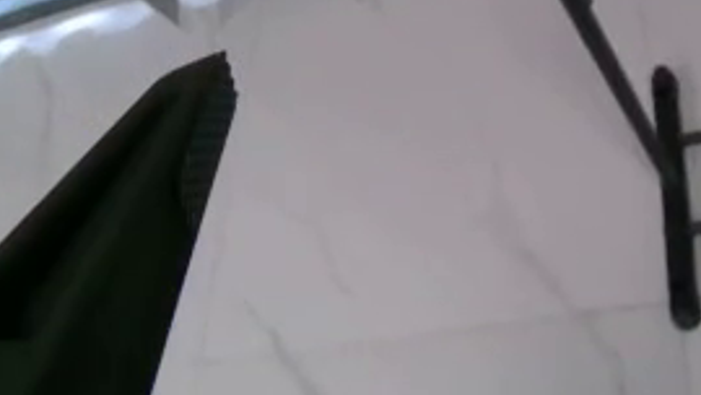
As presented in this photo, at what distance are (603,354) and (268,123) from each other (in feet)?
2.591

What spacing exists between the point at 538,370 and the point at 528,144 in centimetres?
36.5

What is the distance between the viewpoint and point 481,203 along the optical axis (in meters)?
1.347

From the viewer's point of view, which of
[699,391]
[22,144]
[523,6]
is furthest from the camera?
[22,144]

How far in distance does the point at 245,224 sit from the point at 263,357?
0.831 feet

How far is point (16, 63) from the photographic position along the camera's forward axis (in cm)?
211.8

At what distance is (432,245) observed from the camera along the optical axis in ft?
4.469

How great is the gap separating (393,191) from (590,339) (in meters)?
0.431

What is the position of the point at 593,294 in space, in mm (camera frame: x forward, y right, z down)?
(1195, 350, 141)

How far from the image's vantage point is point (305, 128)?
5.243 feet

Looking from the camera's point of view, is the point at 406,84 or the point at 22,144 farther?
the point at 22,144

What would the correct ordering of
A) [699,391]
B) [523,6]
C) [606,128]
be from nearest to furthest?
[699,391], [606,128], [523,6]

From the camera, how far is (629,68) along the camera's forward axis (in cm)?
130.0

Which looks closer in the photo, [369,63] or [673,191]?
[673,191]

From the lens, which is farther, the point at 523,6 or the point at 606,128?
the point at 523,6

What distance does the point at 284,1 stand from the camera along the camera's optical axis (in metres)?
1.768

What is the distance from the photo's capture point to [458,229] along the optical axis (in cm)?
134.9

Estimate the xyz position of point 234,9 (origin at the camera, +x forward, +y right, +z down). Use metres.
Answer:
(1.831, -0.241, -0.404)

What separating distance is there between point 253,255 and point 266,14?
1.777ft

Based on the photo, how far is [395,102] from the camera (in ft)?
4.976

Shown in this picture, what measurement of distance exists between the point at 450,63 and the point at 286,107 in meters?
0.338

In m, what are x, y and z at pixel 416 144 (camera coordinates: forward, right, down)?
(1.459, 0.118, -0.092)

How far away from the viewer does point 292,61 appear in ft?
5.527
